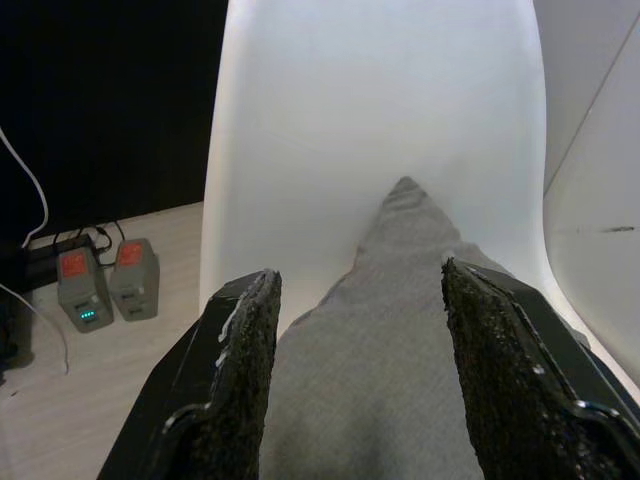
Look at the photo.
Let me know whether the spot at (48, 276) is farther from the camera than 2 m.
Nope
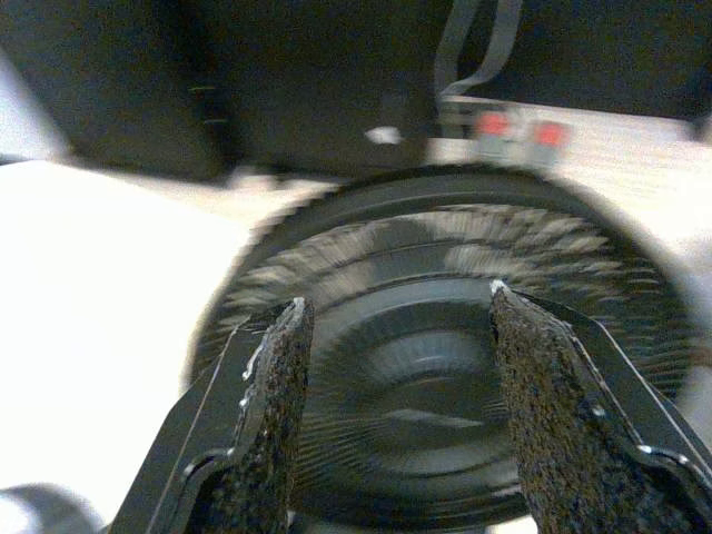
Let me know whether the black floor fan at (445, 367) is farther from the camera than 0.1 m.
Yep
